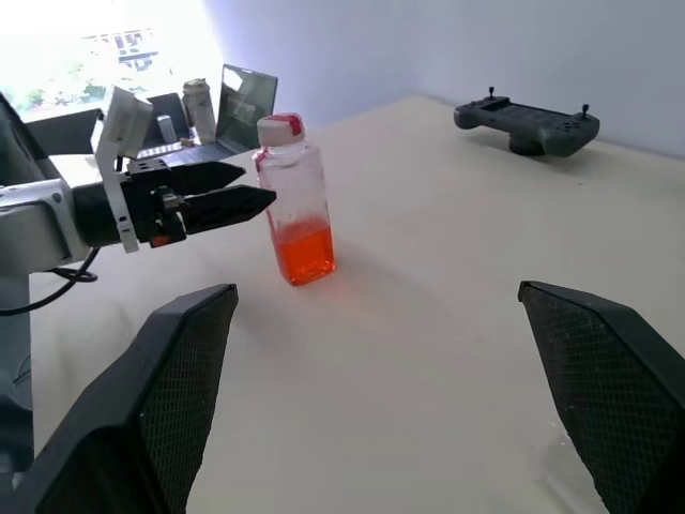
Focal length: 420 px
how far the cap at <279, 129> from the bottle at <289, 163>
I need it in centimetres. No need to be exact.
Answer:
3 cm
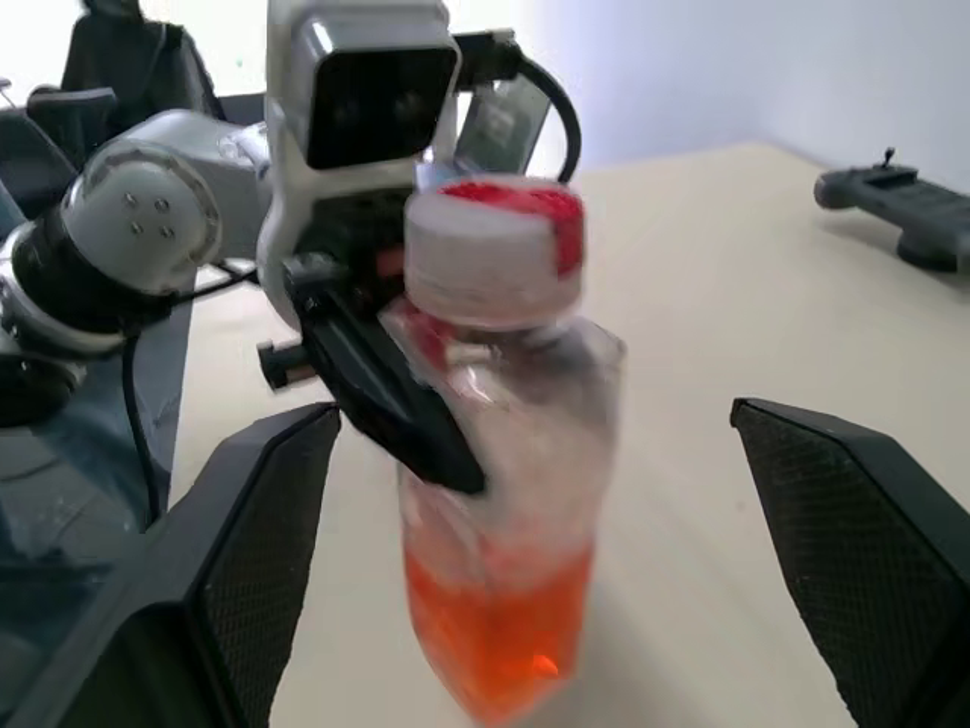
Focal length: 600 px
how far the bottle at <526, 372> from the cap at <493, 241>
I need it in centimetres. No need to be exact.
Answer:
3 cm
